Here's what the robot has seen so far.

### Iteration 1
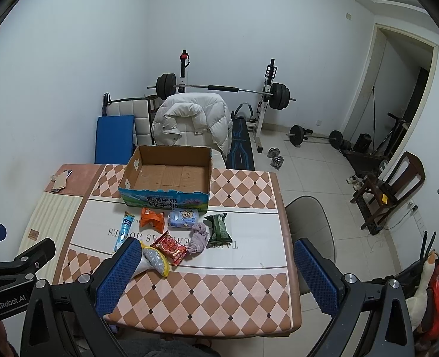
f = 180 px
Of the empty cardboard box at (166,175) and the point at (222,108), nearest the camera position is the empty cardboard box at (166,175).
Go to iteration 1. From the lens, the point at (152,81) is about one hundred ninety-five centimetres away.

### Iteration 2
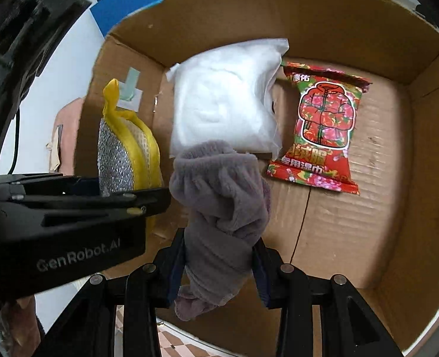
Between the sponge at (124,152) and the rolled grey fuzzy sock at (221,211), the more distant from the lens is the sponge.

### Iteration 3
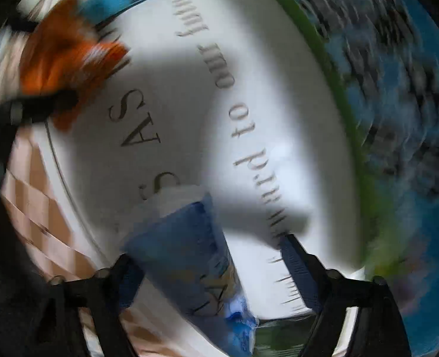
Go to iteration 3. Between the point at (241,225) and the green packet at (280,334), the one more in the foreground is the point at (241,225).
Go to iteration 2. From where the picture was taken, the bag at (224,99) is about twelve centimetres away.
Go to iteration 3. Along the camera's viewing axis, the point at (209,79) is eight centimetres out.
